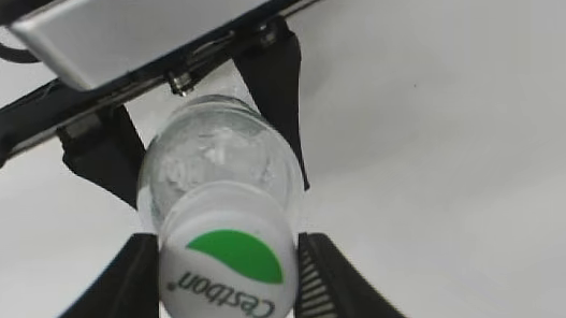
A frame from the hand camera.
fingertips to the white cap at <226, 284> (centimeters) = 0.5
